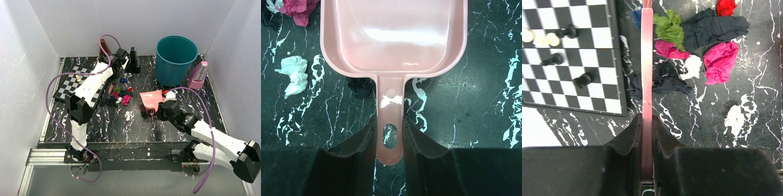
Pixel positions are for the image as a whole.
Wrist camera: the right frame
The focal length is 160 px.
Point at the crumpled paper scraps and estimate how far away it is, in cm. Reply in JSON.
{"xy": [717, 61], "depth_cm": 25.1}
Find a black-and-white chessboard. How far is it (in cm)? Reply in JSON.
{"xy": [571, 53], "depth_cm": 32.0}
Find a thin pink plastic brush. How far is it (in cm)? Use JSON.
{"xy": [647, 61], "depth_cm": 13.5}
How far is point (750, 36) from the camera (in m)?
0.248
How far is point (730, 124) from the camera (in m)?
0.298
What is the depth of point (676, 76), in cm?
30.9
